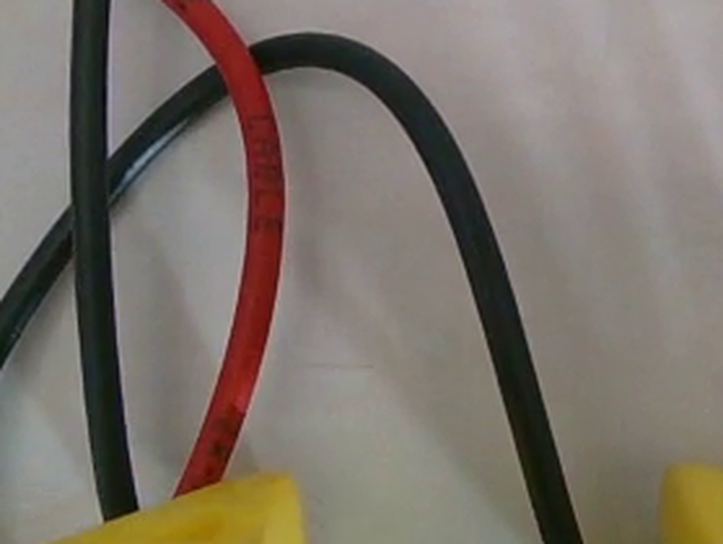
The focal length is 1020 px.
(1) How far into the scene is the spot at pixel (128, 6), counting from the camera? Tell me briefly.
Solution: It's 10.1 cm away.
(2) what is distance of the spot at pixel (110, 47) to the camera
Tell me briefly.
Solution: Approximately 10.2 cm.
(3) What's the range from the camera to the spot at pixel (327, 195)? Tell me briefly.
Solution: 9.9 cm, roughly.
(4) Estimate depth: the spot at pixel (434, 167). Tell me briefly.
Solution: Estimated at 9.4 cm.
(5) How long would a straight line from the spot at pixel (128, 6) to the spot at pixel (434, 167) be? Tell me briefly.
Solution: About 3.5 cm.
(6) Is the camera more than 6 cm away from the spot at pixel (418, 195)?
Solution: Yes
(7) Say the depth of the spot at pixel (428, 138). Tell me briefly.
Solution: 9.4 cm, roughly.
